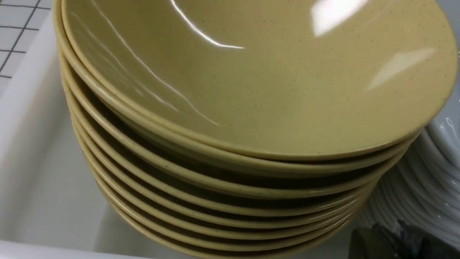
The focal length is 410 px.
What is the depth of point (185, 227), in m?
0.220
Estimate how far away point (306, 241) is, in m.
0.251
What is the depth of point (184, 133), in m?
0.175
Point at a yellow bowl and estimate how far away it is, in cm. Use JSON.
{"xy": [283, 75], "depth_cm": 30.6}
